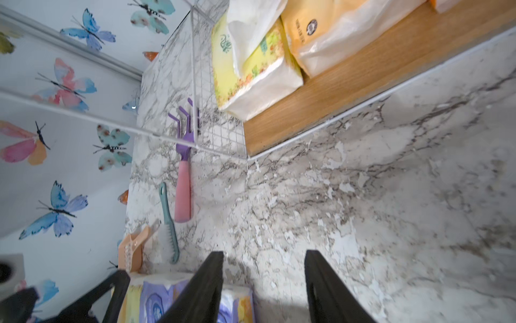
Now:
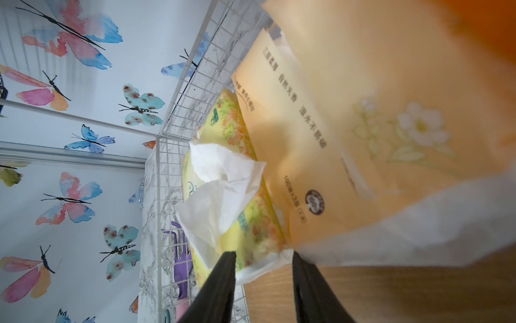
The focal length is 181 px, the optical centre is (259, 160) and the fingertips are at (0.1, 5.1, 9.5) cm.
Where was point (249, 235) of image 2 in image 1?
[267, 51]
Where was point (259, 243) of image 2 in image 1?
[272, 54]
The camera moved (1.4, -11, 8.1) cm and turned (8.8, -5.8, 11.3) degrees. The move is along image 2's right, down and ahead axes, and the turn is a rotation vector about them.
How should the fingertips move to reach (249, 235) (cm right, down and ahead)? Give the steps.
In image 1: (267, 51)
Lens distortion: small, but non-square pixels can throw off triangulation
Depth ~ 10.1 cm
Right of the camera ~ -0.5 cm
Down from the camera ~ 3.9 cm
From the fingertips = (right, down, depth) - fingertips = (-0.5, 3.9, 10.1) - (0.1, 5.1, 9.5) = (-0.6, -1.2, 0.6) cm
Would the fingertips close on that exact spot? maybe
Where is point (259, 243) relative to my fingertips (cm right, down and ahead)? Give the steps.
In image 1: (272, 54)
Lens distortion: small, but non-square pixels can throw off triangulation
Depth ~ 9.6 cm
Right of the camera ~ 0.0 cm
Down from the camera ~ 4.1 cm
From the fingertips = (right, down, depth) - fingertips = (0.0, 4.1, 9.6) - (0.1, 5.1, 9.5) = (-0.1, -1.0, 0.1) cm
Would the fingertips close on that exact spot? maybe
